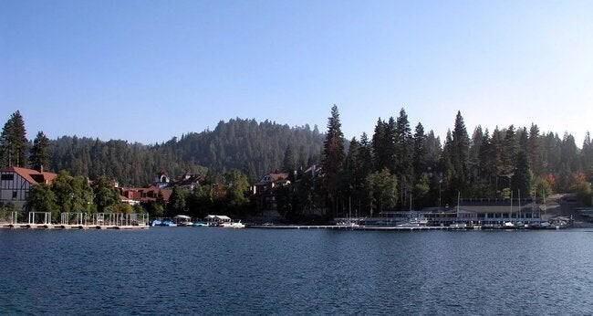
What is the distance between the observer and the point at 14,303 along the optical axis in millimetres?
28391

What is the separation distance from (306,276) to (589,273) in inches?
872

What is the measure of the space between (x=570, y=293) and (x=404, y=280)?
33.5 ft

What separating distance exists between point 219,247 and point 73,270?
2687cm

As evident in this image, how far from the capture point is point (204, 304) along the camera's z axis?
3000 cm

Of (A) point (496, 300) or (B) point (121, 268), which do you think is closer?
(A) point (496, 300)

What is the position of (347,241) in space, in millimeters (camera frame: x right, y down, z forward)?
(6860, 11310, 78688)

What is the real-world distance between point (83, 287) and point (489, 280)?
2645cm

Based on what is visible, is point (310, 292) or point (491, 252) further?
point (491, 252)

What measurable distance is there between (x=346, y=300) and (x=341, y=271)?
1220cm

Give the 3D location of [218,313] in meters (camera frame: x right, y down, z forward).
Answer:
(-3.75, 7.47, 27.91)

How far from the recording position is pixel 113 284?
116 feet

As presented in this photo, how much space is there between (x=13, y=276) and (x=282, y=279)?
17102mm

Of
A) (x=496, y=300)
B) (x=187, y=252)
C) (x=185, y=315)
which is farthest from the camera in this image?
(x=187, y=252)

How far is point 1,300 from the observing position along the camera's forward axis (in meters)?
28.9

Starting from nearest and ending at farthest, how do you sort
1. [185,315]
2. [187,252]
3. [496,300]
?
[185,315] → [496,300] → [187,252]

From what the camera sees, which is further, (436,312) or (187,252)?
(187,252)

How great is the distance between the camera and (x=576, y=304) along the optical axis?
3159 cm

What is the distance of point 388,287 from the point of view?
120 feet

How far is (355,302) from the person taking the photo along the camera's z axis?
1229 inches

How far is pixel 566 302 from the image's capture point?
32.2 m

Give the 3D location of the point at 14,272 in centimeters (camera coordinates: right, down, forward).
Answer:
(-1860, 754, 3825)

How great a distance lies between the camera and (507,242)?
260 feet
